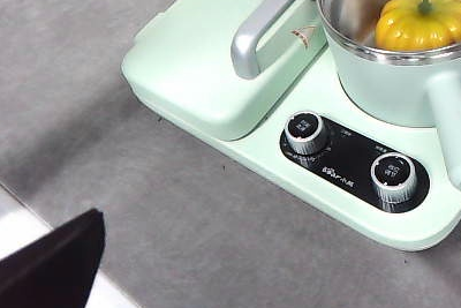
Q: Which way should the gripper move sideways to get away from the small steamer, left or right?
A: left
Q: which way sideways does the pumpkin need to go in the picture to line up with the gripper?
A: left
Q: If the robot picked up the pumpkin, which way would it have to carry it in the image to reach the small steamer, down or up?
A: down
